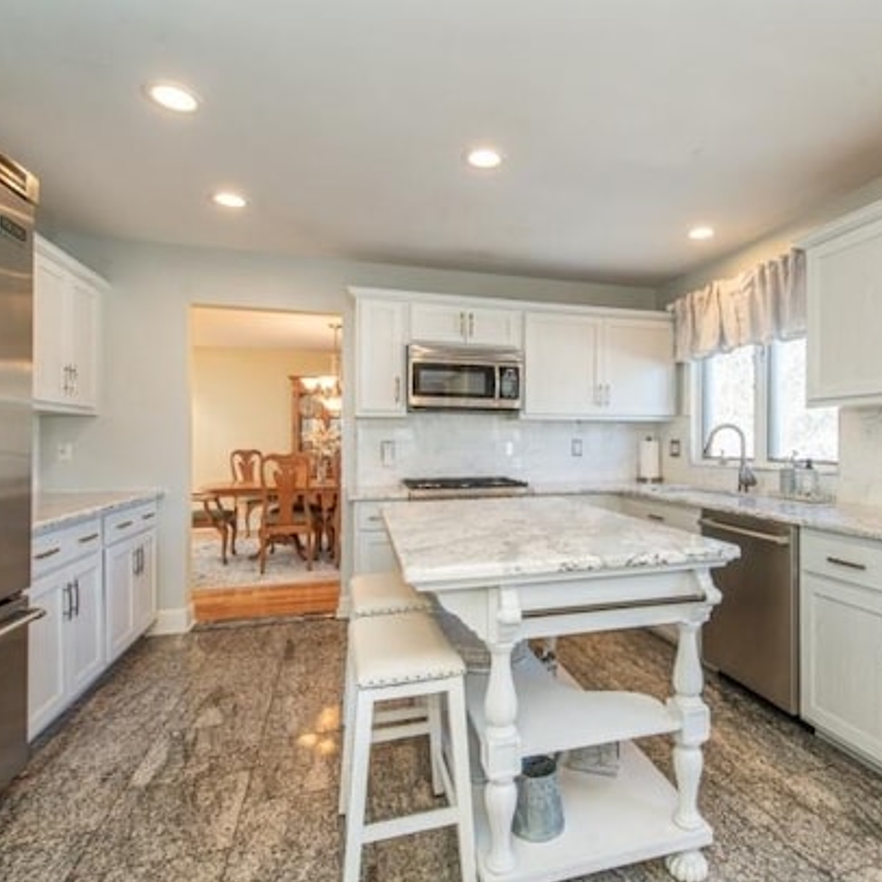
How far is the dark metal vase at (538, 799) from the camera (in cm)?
168.9
